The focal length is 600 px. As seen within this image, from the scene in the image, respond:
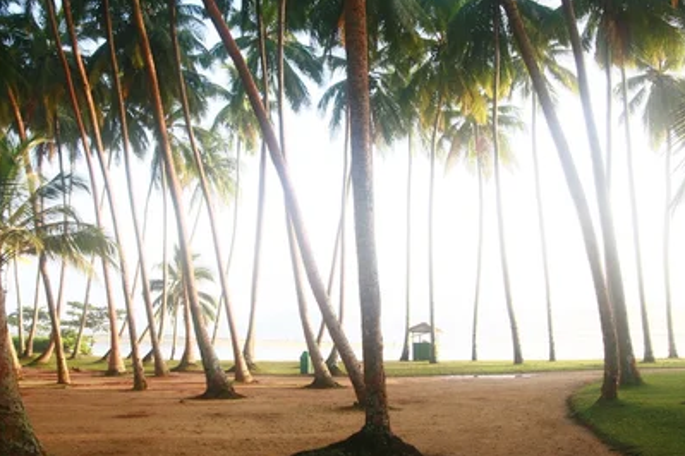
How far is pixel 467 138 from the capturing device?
30.0m

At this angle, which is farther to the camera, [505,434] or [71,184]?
[71,184]

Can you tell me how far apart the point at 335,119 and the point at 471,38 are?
8.14m

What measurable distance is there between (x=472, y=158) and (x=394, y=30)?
1497 cm

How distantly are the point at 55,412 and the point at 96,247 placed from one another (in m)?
6.83

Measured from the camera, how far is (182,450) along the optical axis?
8.20 m

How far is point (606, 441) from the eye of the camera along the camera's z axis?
27.6ft

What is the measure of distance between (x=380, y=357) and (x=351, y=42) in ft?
13.4

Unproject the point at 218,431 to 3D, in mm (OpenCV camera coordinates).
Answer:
(-2014, 3301, 9621)

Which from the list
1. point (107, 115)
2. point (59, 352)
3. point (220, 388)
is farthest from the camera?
point (107, 115)

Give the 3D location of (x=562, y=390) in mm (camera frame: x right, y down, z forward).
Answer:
(4976, 3709, 14245)

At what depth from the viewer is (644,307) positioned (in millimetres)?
21837

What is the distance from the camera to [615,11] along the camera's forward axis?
18188 millimetres

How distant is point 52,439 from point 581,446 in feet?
24.3

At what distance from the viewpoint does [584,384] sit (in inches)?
590

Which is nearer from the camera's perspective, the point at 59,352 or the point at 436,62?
the point at 59,352

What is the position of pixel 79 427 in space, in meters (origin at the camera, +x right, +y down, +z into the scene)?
(-4.39, 3.34, 9.71)

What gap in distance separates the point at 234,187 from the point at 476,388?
19614 mm

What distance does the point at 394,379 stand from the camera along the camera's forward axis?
18007mm

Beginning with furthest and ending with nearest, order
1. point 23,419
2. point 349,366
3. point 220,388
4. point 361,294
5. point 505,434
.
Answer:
point 220,388, point 349,366, point 505,434, point 361,294, point 23,419

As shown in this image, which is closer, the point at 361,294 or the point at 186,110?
the point at 361,294

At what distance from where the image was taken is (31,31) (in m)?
20.9

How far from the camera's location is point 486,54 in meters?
19.4
